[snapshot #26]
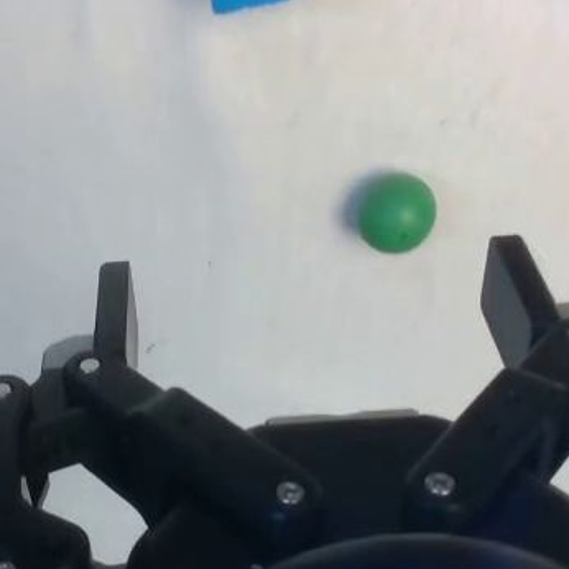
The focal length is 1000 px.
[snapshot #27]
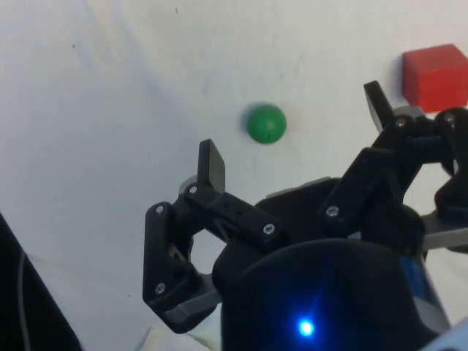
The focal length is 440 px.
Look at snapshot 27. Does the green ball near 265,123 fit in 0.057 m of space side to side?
yes
